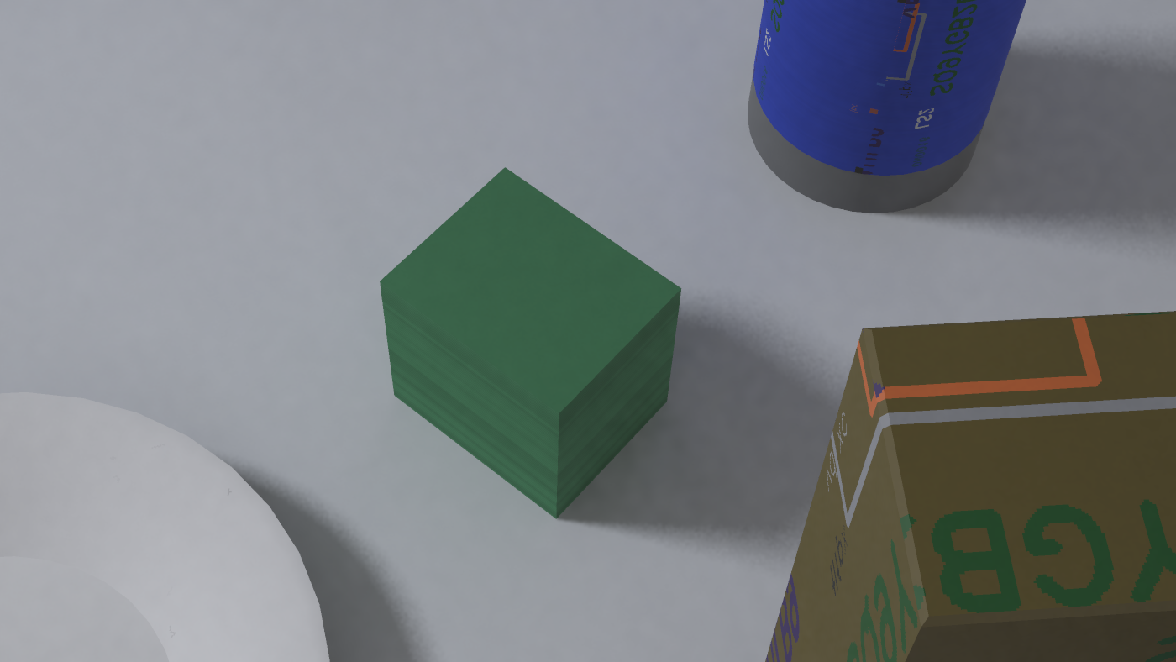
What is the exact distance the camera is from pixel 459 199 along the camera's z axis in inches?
16.90

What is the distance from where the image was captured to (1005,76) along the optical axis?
1.494ft

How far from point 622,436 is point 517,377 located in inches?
1.82

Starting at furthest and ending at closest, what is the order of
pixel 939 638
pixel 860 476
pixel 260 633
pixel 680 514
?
1. pixel 680 514
2. pixel 260 633
3. pixel 860 476
4. pixel 939 638

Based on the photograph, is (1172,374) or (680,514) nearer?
(1172,374)

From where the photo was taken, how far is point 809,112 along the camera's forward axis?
409 millimetres

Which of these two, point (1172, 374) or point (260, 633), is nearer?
point (1172, 374)

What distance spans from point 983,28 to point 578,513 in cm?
13.6

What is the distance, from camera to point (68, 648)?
360 mm

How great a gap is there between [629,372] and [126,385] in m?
0.12

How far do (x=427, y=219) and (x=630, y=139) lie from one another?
55mm

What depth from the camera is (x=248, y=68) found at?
1.476 feet

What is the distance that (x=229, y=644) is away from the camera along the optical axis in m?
0.35

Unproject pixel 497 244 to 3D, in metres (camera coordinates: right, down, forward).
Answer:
(-0.019, -0.018, 0.366)

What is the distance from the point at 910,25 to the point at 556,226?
8.6 centimetres

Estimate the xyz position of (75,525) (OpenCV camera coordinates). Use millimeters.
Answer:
(-107, 41, 371)

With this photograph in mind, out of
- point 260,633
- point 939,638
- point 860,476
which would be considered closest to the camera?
point 939,638

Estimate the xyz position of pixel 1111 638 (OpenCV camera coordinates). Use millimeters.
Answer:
(56, 33, 188)

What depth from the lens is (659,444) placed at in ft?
1.29

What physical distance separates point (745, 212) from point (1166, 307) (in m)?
0.10

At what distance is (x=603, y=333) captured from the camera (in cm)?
35.5

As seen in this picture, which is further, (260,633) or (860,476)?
(260,633)

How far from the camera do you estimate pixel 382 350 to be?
1.331 ft
